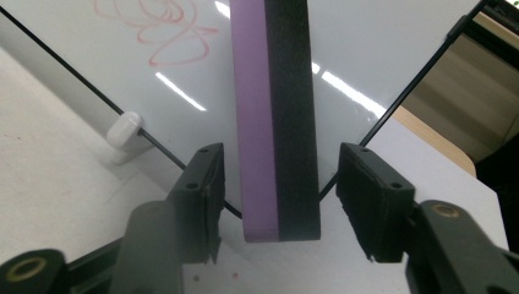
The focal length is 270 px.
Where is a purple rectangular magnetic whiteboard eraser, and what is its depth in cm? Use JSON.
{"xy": [269, 21], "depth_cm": 7.8}
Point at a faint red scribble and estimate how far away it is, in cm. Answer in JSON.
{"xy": [164, 18], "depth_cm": 15.0}
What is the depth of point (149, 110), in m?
0.15
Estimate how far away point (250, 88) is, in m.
0.10
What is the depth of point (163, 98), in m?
0.15
